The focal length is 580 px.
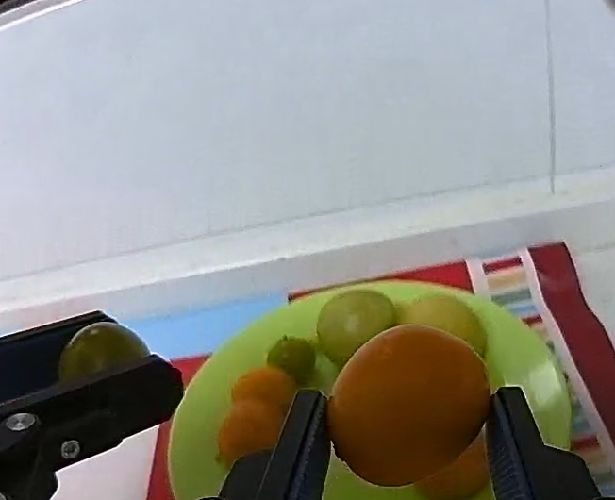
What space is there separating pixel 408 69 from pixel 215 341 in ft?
0.737

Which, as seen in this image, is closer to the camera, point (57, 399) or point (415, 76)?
point (57, 399)

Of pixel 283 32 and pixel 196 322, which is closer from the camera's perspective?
pixel 283 32

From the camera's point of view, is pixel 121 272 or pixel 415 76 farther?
pixel 121 272

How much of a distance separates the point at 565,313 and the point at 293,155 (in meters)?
0.206

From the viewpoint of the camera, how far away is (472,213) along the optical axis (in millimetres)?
396

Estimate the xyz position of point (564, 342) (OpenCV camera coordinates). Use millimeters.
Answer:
(155, 58, 327)

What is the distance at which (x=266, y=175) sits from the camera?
0.391 metres

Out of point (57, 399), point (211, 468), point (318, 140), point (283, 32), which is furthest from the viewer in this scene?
point (318, 140)

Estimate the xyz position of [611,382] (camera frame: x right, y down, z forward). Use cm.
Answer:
(17.2, 7.8, 29.5)

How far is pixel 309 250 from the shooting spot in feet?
1.334

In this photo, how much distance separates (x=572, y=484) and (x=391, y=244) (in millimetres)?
324

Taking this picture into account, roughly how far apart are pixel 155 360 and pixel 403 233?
277mm

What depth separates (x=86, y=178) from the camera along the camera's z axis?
1.284 ft

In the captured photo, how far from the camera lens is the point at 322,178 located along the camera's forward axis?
393 millimetres

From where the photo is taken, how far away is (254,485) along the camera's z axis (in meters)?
0.091

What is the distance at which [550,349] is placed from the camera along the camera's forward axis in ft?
1.075

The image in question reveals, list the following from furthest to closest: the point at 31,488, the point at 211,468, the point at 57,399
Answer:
1. the point at 211,468
2. the point at 57,399
3. the point at 31,488

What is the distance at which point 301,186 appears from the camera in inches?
15.58

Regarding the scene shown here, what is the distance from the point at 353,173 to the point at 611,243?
20.4 cm

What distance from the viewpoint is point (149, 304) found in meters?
0.426

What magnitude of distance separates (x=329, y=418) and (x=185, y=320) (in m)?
0.321

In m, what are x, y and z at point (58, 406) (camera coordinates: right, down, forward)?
(-0.059, 0.035, 0.123)
